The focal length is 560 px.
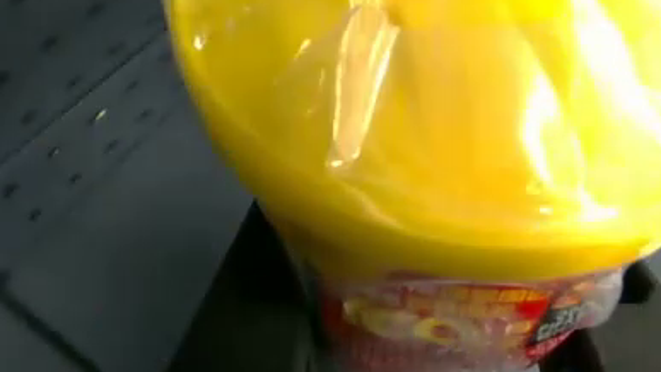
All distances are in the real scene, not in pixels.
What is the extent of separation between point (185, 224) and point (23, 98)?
9.3 centimetres

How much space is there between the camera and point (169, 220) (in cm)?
29.8

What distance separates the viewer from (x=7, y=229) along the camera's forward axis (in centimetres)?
28.4

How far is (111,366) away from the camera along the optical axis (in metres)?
0.261

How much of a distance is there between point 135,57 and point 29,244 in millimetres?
109

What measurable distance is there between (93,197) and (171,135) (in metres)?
0.052

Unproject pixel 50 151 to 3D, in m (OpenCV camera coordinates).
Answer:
(-0.136, -0.017, 0.285)

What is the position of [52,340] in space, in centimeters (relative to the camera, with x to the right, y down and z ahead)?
(-12.6, 7.0, 27.0)

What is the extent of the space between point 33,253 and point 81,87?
0.086m

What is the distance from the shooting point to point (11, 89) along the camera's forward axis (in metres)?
0.254

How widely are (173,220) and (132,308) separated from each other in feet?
0.154

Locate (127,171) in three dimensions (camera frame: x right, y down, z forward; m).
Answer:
(-0.110, -0.008, 0.316)

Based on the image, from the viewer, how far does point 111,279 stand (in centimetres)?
28.4

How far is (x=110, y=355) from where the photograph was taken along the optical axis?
26.4 centimetres

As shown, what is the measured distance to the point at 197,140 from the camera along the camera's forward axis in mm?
325

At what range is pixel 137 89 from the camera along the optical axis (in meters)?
0.312

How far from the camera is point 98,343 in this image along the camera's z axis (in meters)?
0.267
